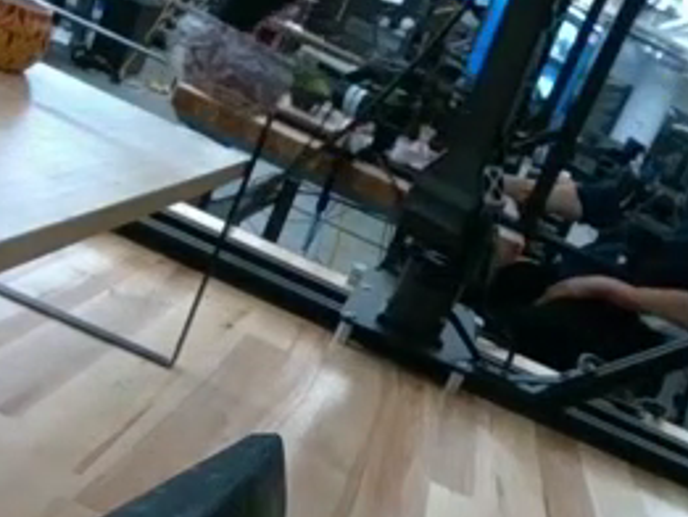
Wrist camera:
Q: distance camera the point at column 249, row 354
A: 25.8 in
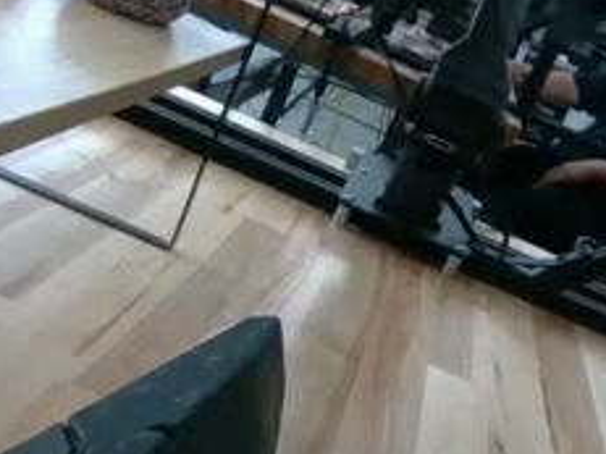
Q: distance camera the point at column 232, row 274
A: 23.4 in
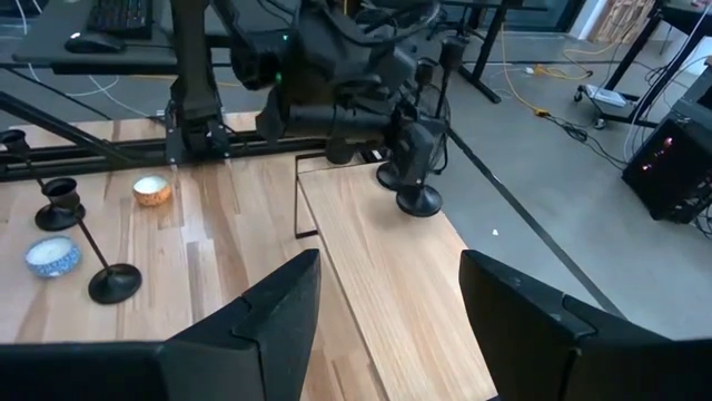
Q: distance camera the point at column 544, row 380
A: 2.6 in
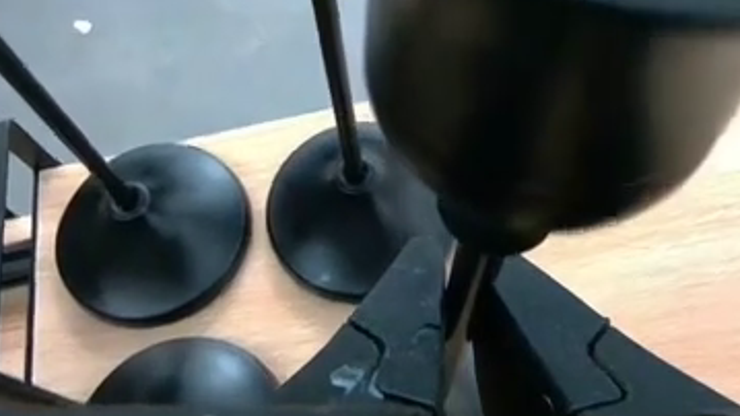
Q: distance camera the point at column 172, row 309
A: 8.9 in
